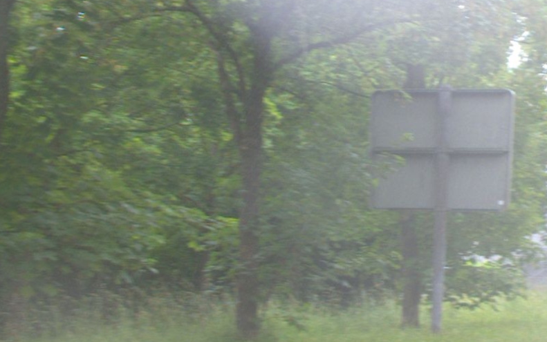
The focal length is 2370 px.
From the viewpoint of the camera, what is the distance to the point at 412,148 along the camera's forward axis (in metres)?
39.9

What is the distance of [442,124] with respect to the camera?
39.6 m

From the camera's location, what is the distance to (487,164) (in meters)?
39.2

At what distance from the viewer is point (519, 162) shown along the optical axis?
3903cm
